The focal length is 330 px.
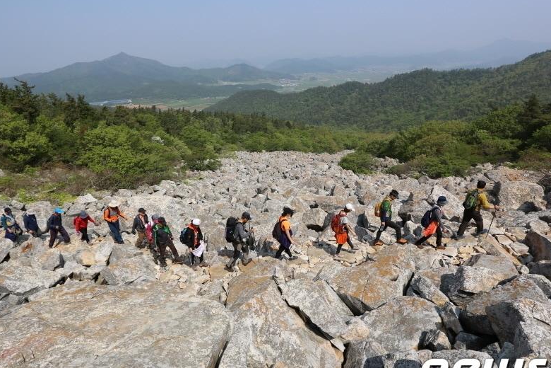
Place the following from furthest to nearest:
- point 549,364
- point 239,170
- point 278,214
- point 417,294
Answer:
point 239,170 → point 278,214 → point 417,294 → point 549,364

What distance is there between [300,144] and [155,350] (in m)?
49.9

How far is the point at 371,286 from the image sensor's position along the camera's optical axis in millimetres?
6478

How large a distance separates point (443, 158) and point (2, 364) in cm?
2523

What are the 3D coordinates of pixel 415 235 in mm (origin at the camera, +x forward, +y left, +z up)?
(9711, -4057, -1484)

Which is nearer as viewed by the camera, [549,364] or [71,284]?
[549,364]

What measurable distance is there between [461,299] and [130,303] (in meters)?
5.81

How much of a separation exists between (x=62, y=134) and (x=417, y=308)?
2735 cm

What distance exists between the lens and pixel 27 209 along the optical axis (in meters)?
12.7

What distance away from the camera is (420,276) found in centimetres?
665

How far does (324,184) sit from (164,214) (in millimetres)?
8772

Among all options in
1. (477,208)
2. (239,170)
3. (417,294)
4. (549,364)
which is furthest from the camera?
(239,170)

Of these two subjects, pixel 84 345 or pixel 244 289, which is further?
pixel 244 289

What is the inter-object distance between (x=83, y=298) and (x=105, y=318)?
95cm

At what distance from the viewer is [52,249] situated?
829cm

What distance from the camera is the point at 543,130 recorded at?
25.2 meters

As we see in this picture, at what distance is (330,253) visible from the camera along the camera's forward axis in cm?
903

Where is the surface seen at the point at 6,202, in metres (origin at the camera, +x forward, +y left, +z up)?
(14.49, 11.96, -0.82)

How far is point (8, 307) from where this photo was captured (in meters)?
5.63

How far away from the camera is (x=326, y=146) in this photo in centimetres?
5758

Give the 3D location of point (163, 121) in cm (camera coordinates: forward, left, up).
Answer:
(4594, 1576, 882)

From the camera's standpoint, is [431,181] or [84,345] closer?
[84,345]

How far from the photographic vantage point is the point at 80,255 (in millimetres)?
8121
